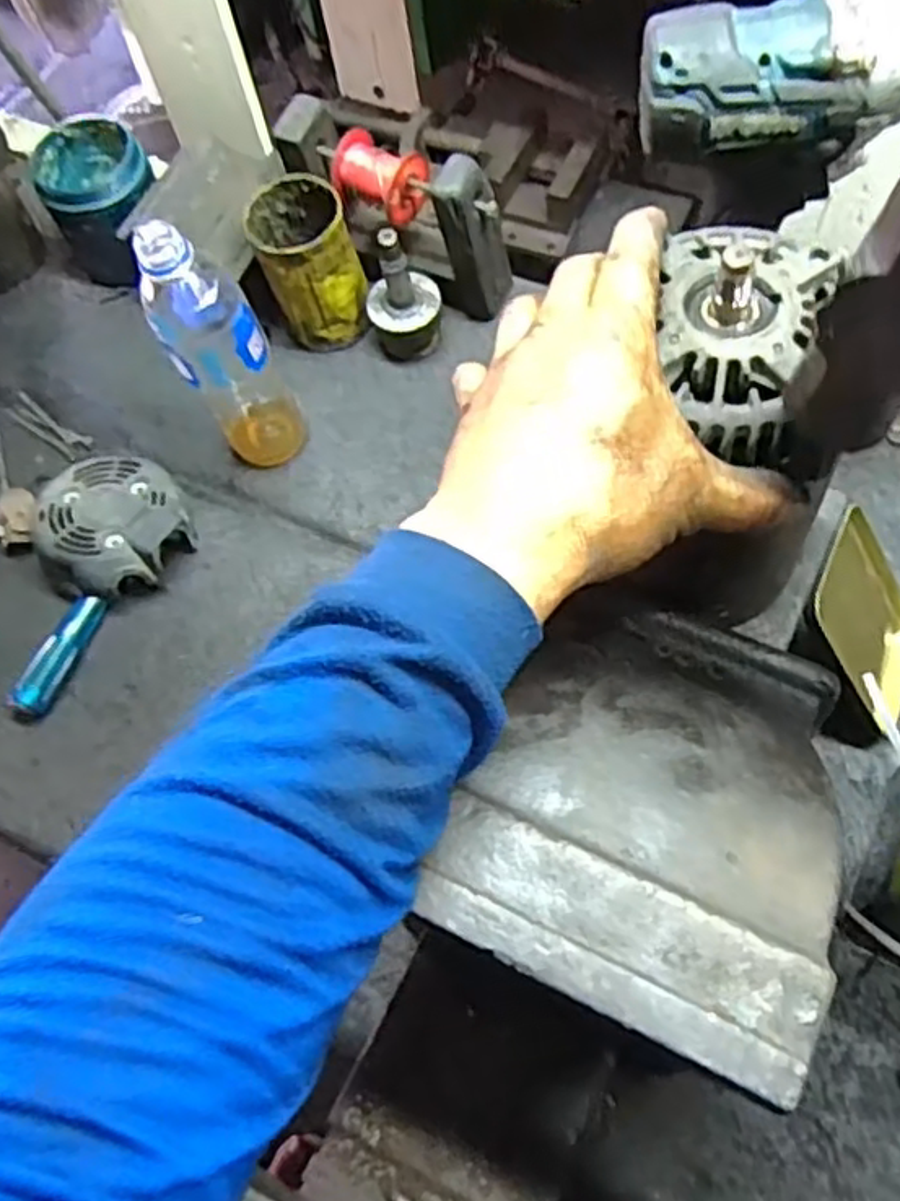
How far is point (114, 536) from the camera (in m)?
0.680
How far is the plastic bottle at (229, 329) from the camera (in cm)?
65.4
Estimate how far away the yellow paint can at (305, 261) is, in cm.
74.8
